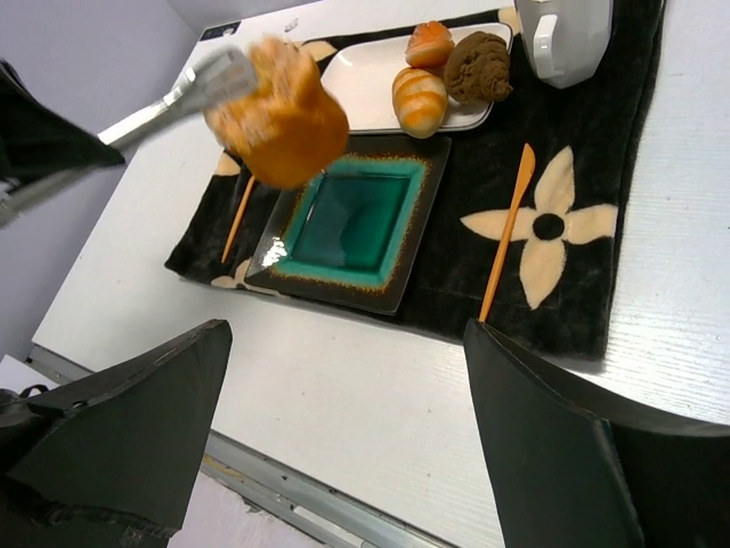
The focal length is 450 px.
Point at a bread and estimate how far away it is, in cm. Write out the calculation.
Position in the image: (288, 128)
Edges: (241, 156), (318, 78)
Apparent size = sqrt((318 - 241)**2 + (156 - 78)**2) = 110 px
Actual size ~ 9.4 cm
Depth = focal length * actual size / apparent size = 450 * 9.4 / 110 = 38.5 cm
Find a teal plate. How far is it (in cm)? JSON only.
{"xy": [340, 239], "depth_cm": 50.7}
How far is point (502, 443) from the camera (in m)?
0.11
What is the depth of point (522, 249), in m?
0.41
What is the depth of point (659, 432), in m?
0.06
